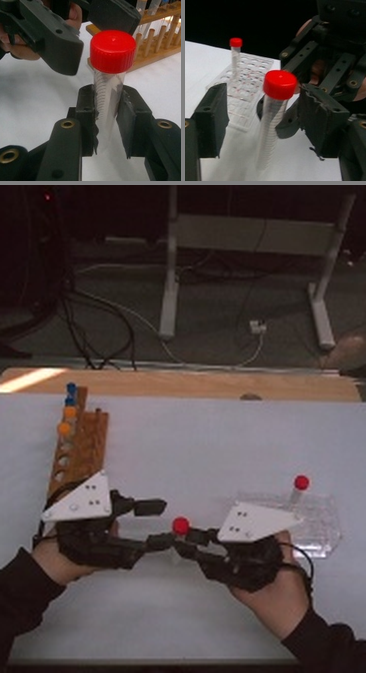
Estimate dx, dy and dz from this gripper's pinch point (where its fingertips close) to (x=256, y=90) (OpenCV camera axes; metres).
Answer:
(-0.024, -0.008, 0.163)

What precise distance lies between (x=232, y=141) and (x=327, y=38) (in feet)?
0.670

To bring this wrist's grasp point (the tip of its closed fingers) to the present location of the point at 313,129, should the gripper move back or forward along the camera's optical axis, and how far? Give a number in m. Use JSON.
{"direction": "back", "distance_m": 0.028}

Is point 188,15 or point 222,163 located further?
point 188,15

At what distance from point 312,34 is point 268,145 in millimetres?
120

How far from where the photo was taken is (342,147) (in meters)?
0.076

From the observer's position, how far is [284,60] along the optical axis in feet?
0.539

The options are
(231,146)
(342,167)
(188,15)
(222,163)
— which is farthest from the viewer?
(188,15)

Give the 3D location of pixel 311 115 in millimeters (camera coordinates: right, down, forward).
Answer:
(18, 13, 86)

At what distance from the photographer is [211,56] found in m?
0.494

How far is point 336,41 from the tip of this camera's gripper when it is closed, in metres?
0.097

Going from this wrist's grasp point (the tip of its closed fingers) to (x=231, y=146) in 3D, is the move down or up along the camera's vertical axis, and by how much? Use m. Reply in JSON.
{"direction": "down", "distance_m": 0.083}

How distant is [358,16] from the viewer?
14.8 centimetres

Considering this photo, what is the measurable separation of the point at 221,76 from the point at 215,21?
2.984 ft

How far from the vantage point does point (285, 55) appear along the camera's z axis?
0.541 ft

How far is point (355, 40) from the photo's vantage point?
0.156m

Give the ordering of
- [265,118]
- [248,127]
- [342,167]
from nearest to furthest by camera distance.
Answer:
[342,167] < [265,118] < [248,127]

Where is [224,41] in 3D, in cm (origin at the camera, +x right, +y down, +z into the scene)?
(-35.2, -33.7, 109.2)

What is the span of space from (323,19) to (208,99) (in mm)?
140

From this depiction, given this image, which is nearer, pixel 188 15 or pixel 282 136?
pixel 282 136

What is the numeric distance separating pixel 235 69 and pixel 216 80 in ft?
0.157

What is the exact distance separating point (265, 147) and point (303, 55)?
0.302 ft

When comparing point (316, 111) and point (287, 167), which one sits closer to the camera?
point (316, 111)

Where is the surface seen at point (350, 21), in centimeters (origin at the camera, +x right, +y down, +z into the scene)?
(6.4, -6.0, 15.5)

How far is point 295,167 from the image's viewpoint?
25.2 centimetres

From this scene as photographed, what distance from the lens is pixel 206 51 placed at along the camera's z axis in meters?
0.513

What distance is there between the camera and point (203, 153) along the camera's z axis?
7.6 centimetres
